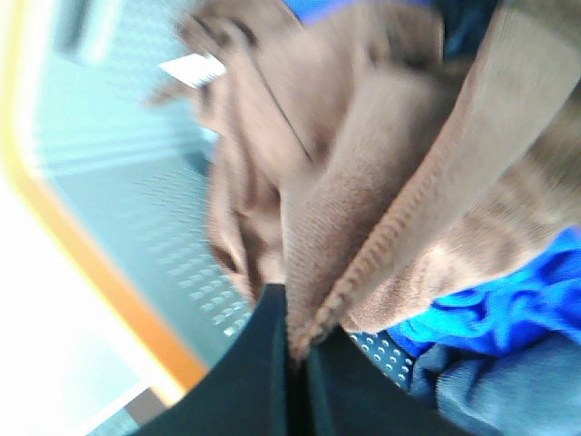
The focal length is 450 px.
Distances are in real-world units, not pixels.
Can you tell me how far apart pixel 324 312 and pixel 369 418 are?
0.103 ft

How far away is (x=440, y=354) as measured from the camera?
1.064 feet

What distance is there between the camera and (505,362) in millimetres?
284

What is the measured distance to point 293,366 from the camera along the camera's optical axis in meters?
0.09

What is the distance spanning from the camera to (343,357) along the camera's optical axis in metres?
0.08

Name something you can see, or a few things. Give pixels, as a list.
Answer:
- brown plush towel (381, 173)
- small white tag (192, 68)

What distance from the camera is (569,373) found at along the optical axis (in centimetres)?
25.7

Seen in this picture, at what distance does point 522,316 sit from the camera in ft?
0.90

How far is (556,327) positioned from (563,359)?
0.060ft

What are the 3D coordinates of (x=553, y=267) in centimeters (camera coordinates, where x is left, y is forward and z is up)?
(-15.1, 25.8, -4.0)

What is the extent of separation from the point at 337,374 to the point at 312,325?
0.056 feet

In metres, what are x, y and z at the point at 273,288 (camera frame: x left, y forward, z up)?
(0.004, 0.113, -0.023)

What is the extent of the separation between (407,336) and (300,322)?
269 mm

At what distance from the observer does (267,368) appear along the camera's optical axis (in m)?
0.08

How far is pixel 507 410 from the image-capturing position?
273 millimetres

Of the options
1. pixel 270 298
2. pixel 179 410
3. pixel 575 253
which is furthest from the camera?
pixel 575 253

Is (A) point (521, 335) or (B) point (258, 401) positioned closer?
(B) point (258, 401)
